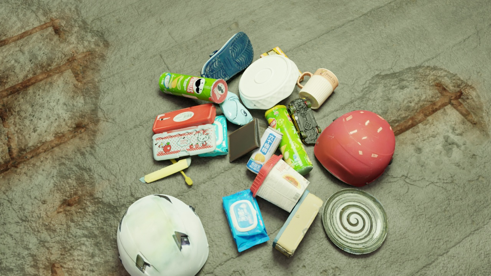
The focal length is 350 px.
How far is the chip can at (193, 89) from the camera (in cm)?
107.6
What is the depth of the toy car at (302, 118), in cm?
108.2
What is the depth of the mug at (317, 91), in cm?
111.7
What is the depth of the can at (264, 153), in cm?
100.7
